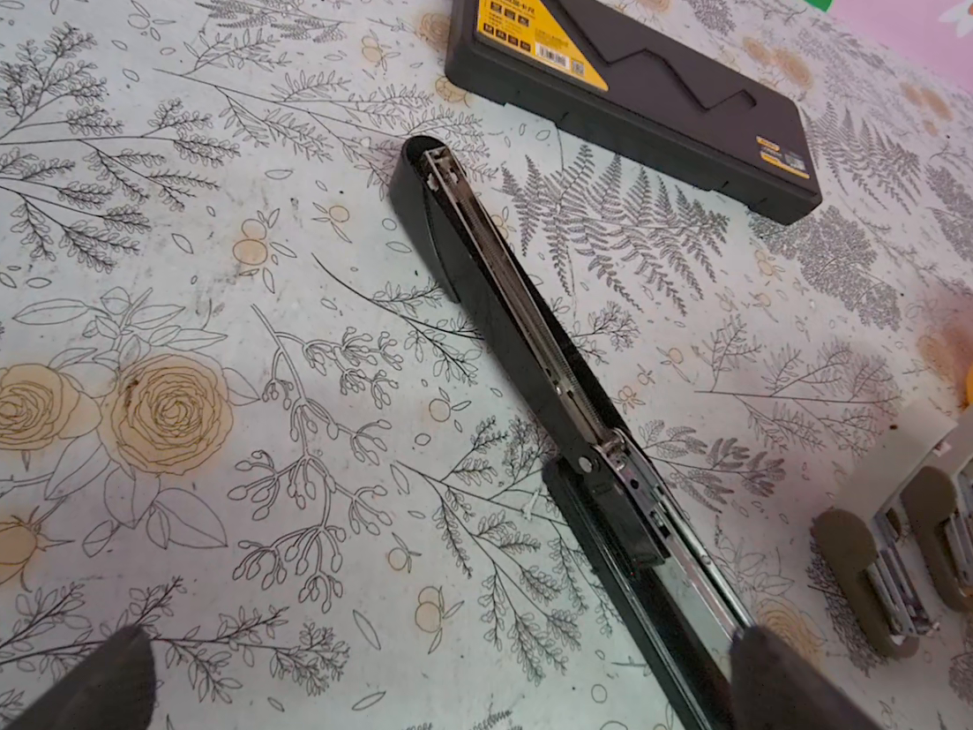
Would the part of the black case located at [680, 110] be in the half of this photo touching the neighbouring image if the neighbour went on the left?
no
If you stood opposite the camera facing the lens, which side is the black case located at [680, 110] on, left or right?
left
